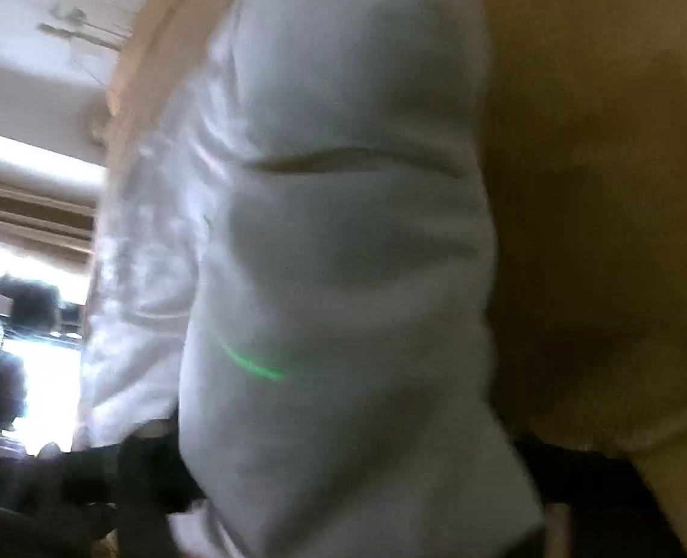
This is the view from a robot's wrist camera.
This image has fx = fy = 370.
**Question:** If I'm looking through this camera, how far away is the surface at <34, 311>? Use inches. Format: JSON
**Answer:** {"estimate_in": 46.0}

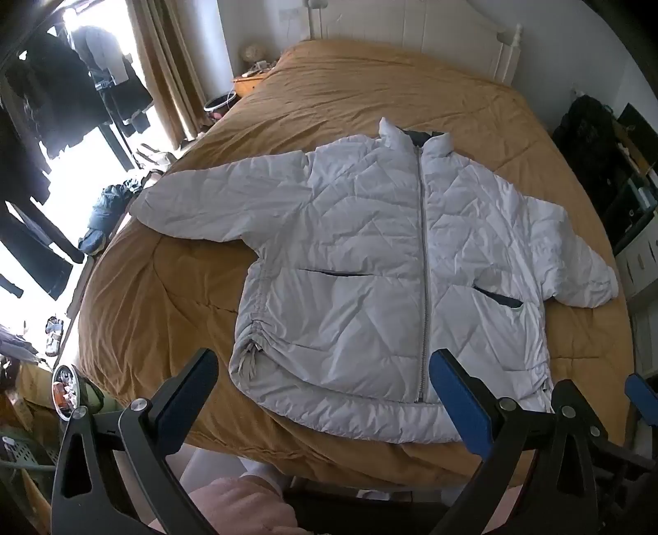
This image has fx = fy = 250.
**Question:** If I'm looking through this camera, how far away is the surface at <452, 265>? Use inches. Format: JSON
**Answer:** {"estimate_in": 16.4}

